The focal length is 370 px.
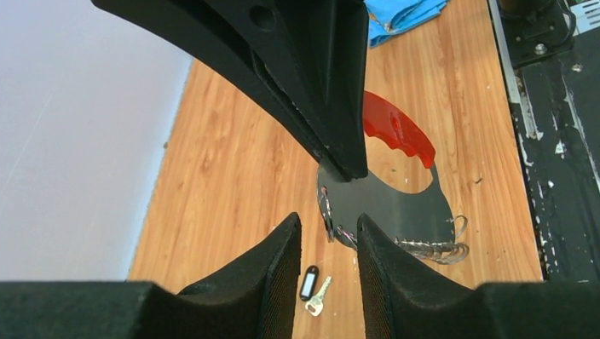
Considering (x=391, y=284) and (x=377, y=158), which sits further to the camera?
(x=377, y=158)

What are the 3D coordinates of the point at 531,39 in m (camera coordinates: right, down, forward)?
(0.301, -0.169, 0.454)

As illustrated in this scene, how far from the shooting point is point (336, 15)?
15.4cm

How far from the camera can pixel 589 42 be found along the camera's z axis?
1.353 feet

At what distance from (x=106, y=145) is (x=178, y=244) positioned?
276mm

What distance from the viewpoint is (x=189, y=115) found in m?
0.882

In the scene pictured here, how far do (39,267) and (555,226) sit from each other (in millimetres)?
770

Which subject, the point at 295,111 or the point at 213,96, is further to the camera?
the point at 213,96

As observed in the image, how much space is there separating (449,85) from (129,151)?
67.1cm

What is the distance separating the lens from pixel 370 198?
0.173 m

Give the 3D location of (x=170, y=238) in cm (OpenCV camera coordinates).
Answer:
(-24.6, 13.2, 71.7)

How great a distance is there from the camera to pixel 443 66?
1.721 feet

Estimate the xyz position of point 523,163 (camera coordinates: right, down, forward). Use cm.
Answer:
(26.0, -0.6, 40.7)

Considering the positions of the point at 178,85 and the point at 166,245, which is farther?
the point at 178,85

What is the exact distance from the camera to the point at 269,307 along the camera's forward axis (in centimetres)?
8.0

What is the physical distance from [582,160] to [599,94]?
3.21 inches

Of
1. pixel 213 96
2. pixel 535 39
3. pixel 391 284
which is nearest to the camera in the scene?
pixel 391 284

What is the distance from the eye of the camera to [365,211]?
0.168m

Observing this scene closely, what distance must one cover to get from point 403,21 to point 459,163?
0.922ft

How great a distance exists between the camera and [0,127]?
0.650m

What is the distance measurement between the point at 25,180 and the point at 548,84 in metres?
0.816

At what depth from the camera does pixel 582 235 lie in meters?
0.339

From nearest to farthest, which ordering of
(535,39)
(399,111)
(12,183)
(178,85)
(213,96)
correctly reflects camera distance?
(399,111) → (535,39) → (12,183) → (213,96) → (178,85)
